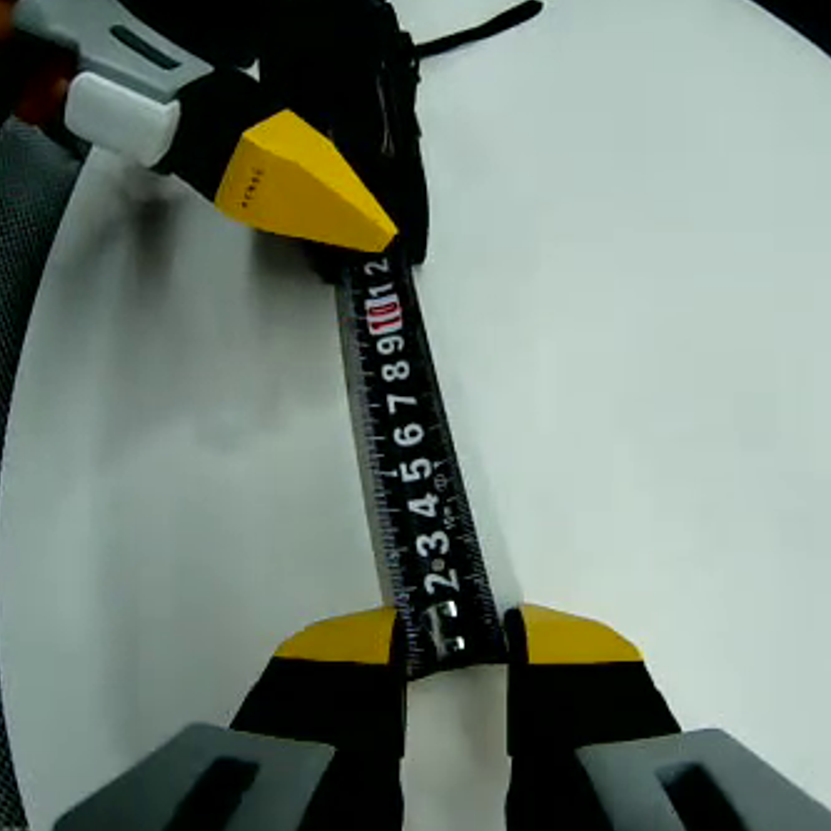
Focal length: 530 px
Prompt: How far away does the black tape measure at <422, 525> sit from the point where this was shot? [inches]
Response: About 4.4 inches.

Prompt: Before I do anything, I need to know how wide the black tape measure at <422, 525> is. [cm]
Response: About 2.1 centimetres.

